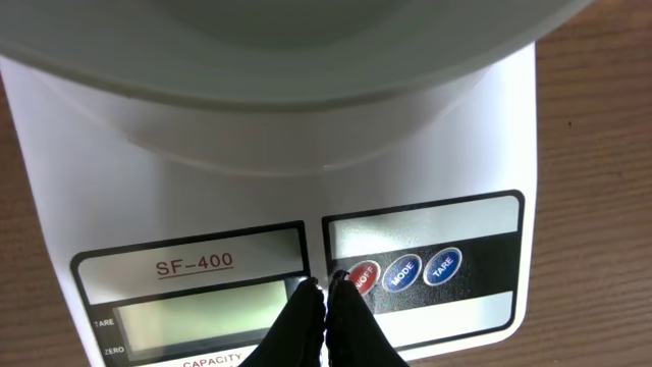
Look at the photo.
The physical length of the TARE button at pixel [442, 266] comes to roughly 16 mm.
